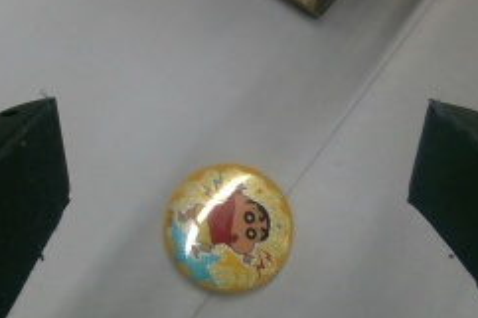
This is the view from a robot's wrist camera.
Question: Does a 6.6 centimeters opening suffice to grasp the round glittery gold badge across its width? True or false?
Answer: True

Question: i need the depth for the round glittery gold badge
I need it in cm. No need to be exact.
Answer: 14

